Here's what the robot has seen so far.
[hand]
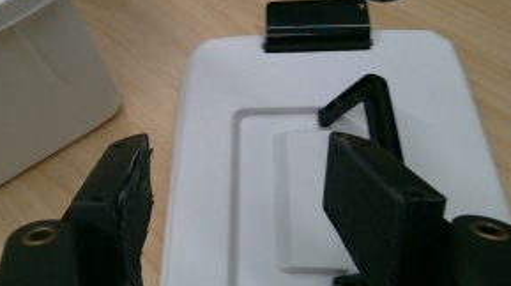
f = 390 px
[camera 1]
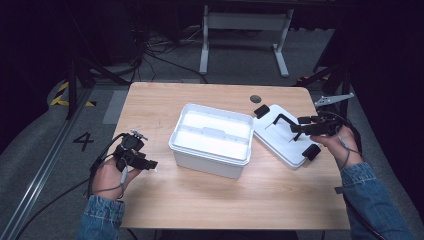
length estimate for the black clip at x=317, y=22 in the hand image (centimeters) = 6.3
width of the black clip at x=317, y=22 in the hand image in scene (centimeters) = 3.3
